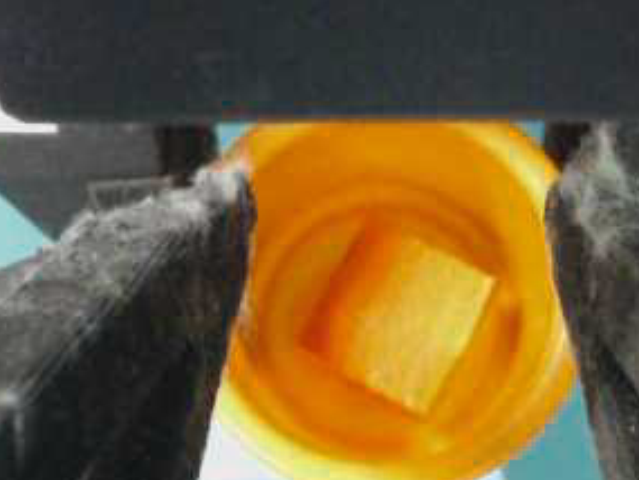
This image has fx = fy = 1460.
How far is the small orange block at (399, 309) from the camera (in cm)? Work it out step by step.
Actual size ≈ 2.3 cm
Opposite edges: (363, 384), (431, 247)
Apparent size = √((431 − 363)² + (384 − 247)²) = 153 px
Distance = focal length × actual size / apparent size = 1460 × 2.3 / 153 = 21.9 cm
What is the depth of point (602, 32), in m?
0.079
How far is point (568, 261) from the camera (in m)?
0.149
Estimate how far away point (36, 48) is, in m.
0.076
